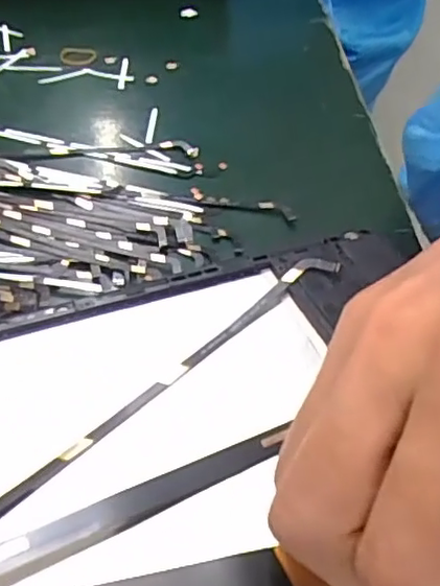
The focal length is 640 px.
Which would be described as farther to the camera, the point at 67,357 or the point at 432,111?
the point at 432,111

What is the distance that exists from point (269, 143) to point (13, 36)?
186 millimetres

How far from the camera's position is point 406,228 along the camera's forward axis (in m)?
0.297

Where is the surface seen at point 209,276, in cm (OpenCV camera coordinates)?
(-0.3, -0.5, 20.2)

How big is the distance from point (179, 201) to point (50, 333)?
0.127m

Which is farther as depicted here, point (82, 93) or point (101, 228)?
point (82, 93)

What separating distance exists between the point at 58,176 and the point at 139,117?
2.43 inches

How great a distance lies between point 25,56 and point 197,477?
30.8 cm

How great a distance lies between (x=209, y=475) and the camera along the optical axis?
0.509 feet

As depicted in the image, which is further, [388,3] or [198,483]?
[388,3]

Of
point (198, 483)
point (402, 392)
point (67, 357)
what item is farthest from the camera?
point (67, 357)

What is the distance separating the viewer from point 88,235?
0.900 ft

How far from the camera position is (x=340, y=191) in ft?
1.030

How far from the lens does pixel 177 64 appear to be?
37.8 cm

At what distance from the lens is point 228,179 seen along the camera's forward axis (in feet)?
1.026

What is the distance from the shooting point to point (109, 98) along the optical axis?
35.0 centimetres

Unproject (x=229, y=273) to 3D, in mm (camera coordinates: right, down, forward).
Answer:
(3, -6, 204)

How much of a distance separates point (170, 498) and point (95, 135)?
0.225m

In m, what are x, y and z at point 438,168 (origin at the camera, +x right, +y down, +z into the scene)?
(0.068, -0.039, 0.201)

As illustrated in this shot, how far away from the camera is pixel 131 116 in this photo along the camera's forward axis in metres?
0.335

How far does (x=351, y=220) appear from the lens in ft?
0.981

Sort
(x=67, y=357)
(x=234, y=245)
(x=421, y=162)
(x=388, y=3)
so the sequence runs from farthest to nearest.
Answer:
(x=388, y=3), (x=234, y=245), (x=421, y=162), (x=67, y=357)
